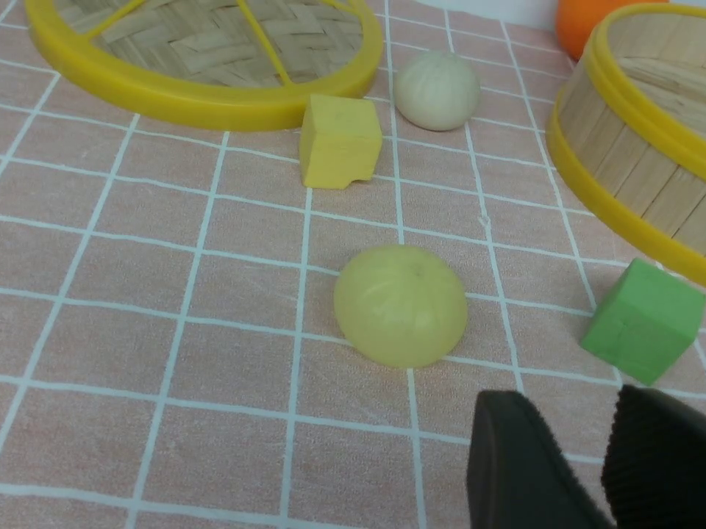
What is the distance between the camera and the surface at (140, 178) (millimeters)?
336

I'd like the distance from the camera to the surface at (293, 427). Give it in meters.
0.257

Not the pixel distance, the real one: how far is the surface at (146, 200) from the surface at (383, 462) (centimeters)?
17.1

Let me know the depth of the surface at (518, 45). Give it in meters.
0.565

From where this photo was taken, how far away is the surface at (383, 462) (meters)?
0.258

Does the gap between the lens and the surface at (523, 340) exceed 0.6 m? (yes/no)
no

